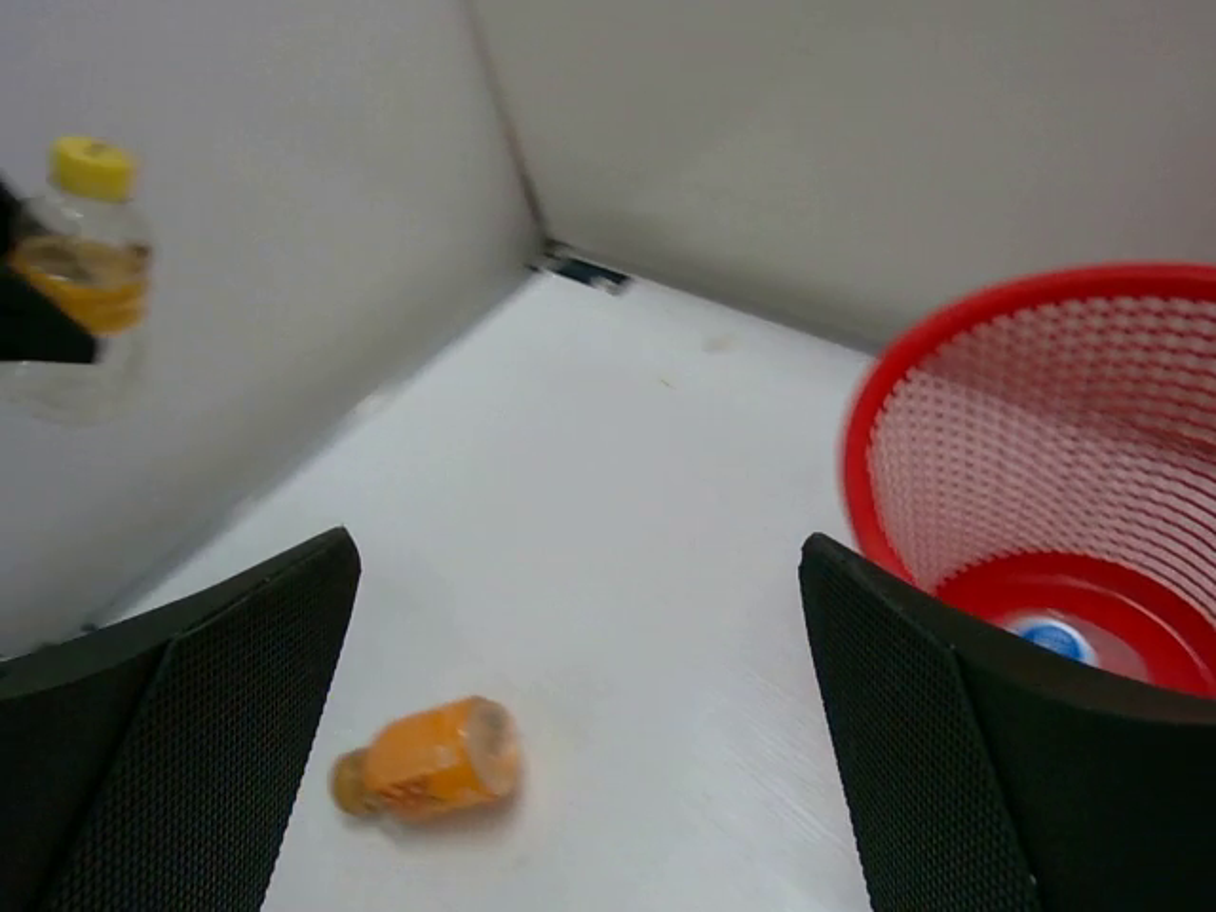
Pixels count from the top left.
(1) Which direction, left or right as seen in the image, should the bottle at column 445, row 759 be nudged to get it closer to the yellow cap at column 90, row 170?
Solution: Left.
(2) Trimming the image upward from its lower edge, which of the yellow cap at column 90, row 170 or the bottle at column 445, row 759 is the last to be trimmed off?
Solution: The yellow cap.
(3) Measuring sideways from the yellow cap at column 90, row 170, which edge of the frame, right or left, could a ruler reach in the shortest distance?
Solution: Left.
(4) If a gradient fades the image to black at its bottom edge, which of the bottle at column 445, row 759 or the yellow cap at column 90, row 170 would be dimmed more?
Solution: The bottle.
